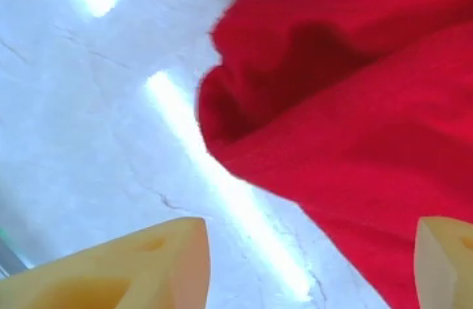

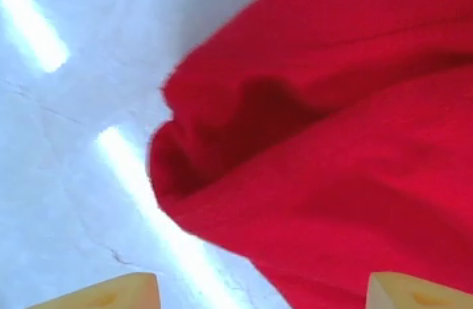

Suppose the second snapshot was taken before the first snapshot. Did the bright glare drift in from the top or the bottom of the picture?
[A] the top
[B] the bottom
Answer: B
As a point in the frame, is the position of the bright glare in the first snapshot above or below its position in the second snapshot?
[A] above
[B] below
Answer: A
